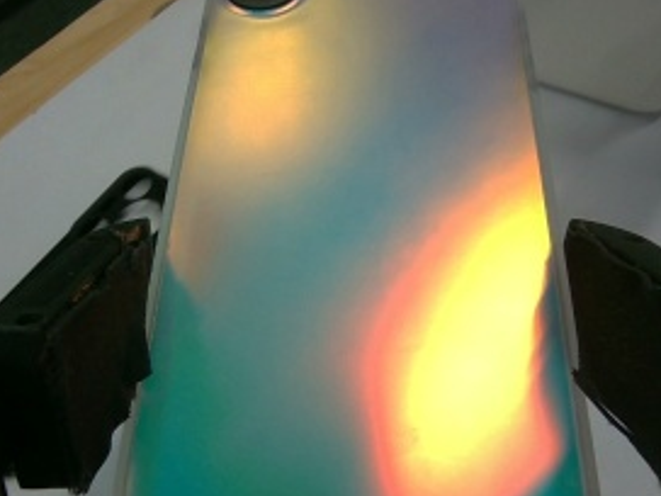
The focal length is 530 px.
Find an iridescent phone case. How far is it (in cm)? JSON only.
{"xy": [358, 397], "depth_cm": 7.7}
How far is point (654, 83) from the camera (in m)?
0.269
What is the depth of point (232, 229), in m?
0.087
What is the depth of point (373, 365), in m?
0.079
